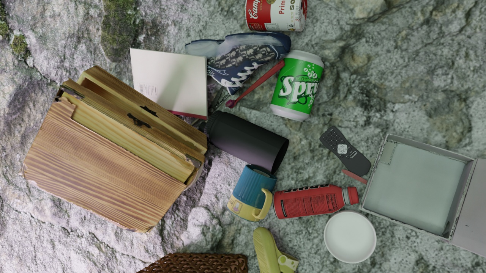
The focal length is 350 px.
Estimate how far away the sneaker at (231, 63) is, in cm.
78.1
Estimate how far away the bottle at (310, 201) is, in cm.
74.7
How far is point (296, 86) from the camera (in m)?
0.704
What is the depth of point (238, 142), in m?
0.748
